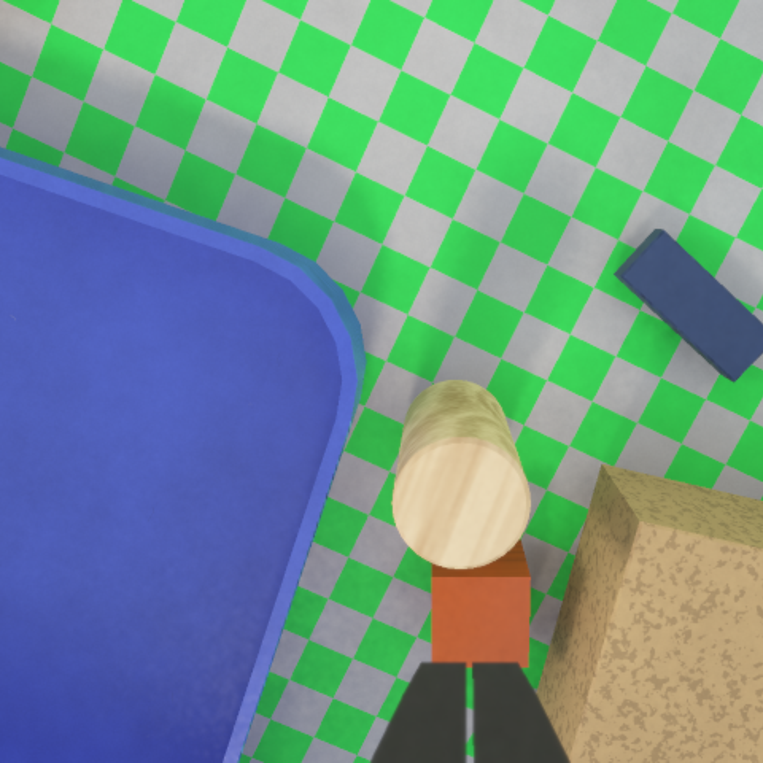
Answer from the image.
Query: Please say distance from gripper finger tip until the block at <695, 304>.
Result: 7.3 inches
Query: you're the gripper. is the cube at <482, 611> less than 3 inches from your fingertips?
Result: no
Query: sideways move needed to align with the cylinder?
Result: 0.1 inches to the left
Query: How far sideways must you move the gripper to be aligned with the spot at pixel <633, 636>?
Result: 1.9 inches to the right
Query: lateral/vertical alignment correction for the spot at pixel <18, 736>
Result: 6.5 inches to the left and 4.6 inches down
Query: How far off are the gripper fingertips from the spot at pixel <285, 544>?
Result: 7.4 inches
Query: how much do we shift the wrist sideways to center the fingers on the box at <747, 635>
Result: 3.2 inches to the right
